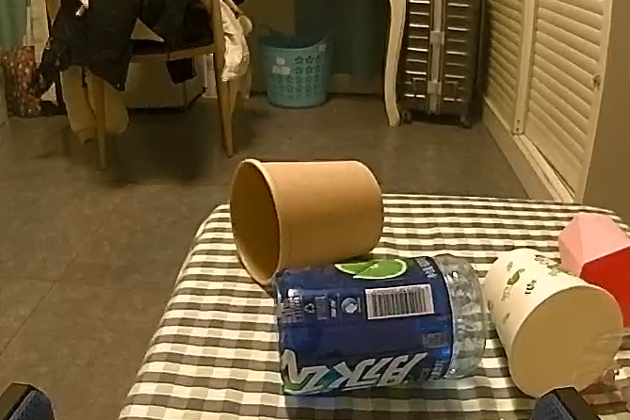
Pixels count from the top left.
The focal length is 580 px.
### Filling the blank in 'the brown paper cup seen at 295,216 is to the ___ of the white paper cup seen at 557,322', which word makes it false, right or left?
Right

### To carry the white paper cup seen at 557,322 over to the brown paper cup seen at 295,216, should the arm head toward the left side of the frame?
Yes

